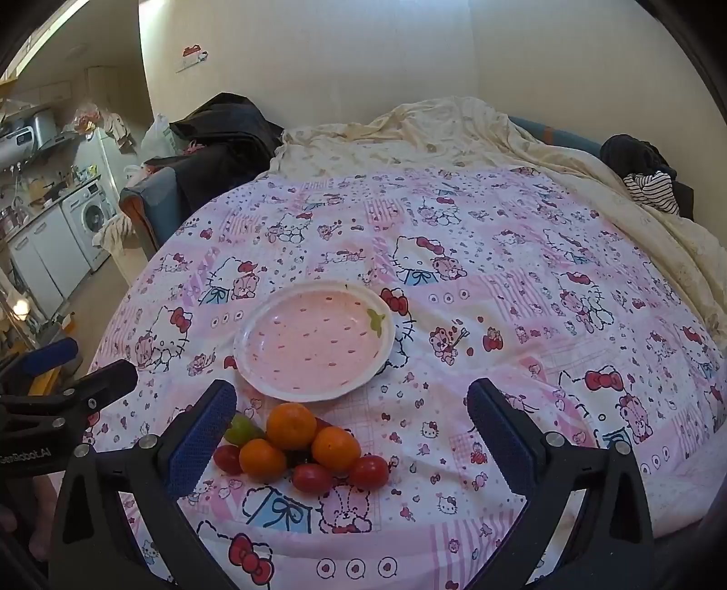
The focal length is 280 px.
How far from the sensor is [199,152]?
0.75 metres

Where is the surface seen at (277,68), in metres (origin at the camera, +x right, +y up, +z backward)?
(-0.419, 1.310, -1.124)

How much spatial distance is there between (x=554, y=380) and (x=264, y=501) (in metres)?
0.32

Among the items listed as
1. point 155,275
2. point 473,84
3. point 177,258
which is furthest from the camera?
point 473,84

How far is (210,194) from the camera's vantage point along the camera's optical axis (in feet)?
2.54

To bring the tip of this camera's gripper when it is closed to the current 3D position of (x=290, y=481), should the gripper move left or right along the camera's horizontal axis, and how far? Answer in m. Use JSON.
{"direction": "left", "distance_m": 0.056}

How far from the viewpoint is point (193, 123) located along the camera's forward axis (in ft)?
3.10

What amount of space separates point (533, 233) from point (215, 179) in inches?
38.33

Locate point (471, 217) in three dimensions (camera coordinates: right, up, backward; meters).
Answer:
(0.255, 0.181, -0.542)

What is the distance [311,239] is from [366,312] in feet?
0.80

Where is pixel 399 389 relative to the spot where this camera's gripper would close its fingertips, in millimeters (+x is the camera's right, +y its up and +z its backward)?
(48, -54, -147)

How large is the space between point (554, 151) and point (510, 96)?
2.233 feet

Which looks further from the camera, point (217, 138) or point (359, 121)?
point (359, 121)

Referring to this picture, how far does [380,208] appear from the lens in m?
0.60

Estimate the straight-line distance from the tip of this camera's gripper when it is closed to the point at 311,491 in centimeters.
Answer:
13.8

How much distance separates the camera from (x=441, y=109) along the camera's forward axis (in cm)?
119.2

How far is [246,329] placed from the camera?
35.3 centimetres

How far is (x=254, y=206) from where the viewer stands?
66.7cm

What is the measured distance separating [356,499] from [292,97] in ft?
5.74

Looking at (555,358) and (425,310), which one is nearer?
(555,358)

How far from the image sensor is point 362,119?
1.38 metres

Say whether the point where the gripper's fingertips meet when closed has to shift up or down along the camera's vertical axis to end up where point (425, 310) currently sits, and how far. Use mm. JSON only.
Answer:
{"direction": "up", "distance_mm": 25}

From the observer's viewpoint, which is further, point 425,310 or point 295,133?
point 295,133

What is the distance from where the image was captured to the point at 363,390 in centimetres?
28.6

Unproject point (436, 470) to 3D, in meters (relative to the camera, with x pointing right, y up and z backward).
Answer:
(0.073, -0.146, -0.203)

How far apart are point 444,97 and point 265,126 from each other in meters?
1.02

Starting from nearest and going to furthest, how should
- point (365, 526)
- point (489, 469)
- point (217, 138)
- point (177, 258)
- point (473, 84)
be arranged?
point (365, 526)
point (489, 469)
point (177, 258)
point (217, 138)
point (473, 84)
